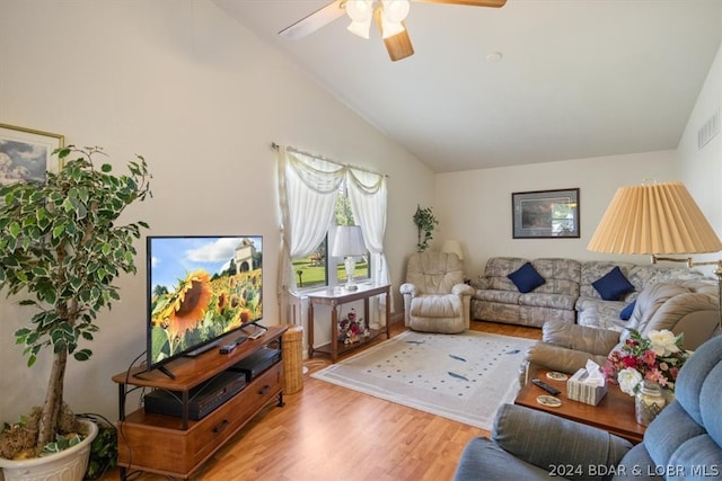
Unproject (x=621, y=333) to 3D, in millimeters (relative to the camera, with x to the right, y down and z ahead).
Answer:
(1874, 675, 2512)

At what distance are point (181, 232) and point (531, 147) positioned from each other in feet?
15.2

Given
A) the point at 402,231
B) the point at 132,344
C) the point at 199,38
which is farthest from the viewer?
the point at 402,231

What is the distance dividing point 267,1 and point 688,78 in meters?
3.78

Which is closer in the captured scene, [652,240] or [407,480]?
[652,240]

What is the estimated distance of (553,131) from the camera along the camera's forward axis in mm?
4449

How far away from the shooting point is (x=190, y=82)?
2.68 meters

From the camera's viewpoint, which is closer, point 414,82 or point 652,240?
point 652,240

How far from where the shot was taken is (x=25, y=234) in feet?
4.88

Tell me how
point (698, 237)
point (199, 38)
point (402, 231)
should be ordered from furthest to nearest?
point (402, 231) > point (199, 38) > point (698, 237)

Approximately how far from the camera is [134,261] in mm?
2344

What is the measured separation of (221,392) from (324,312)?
1.96m

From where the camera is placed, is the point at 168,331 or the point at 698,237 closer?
the point at 698,237

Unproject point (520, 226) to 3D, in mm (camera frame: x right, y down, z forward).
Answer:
(2591, -220, 5656)

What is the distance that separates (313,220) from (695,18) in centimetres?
349

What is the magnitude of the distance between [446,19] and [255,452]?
11.1 ft

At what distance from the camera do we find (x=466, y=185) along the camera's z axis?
6141mm

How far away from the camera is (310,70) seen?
12.1ft

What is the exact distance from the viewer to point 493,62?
3.23m

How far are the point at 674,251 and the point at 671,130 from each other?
4004 mm

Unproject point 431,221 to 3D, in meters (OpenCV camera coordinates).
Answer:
(1.18, -0.32, 5.82)

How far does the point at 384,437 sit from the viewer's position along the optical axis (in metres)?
2.27

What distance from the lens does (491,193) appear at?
19.4 ft
